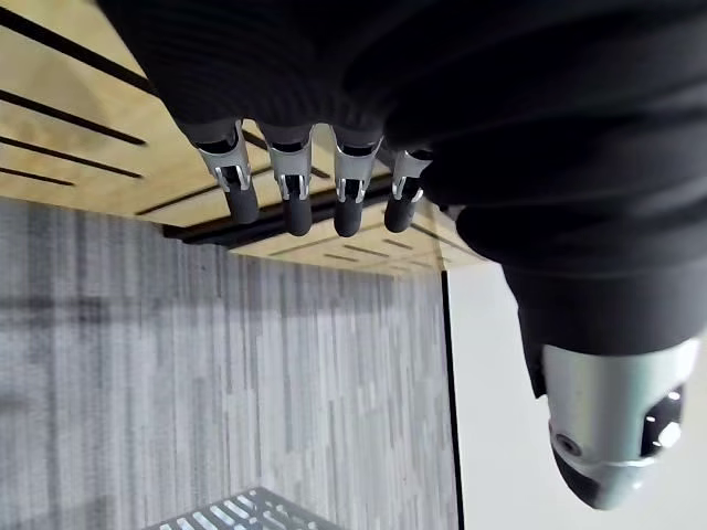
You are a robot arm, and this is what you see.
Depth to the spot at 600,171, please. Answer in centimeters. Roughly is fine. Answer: 7cm.
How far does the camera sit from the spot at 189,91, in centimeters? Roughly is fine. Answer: 8cm.
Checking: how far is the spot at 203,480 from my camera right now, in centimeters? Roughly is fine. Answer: 78cm.
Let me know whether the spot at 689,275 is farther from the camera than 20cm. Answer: No.
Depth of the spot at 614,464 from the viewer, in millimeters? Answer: 126mm.
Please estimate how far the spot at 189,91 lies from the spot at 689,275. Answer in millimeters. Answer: 131mm.
